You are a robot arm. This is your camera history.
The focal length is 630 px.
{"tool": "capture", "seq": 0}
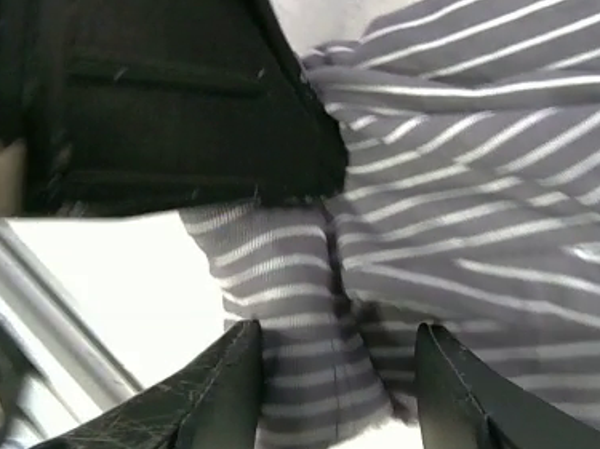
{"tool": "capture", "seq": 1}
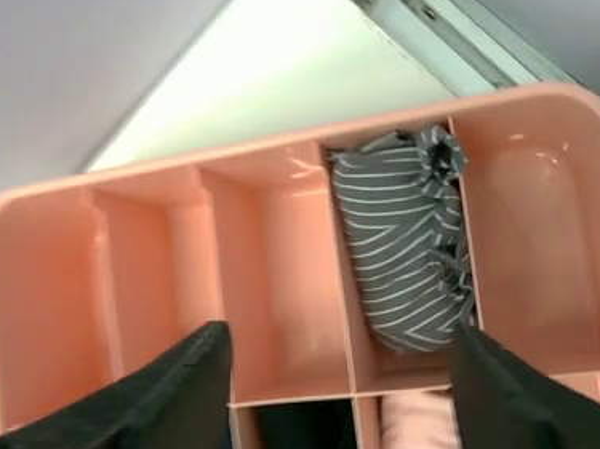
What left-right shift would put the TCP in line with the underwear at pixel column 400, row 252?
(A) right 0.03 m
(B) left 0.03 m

A

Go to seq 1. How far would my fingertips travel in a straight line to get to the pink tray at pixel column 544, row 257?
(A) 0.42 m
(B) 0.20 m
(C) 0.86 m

B

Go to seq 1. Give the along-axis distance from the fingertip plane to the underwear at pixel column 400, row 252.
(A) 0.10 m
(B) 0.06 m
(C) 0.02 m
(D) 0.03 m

A

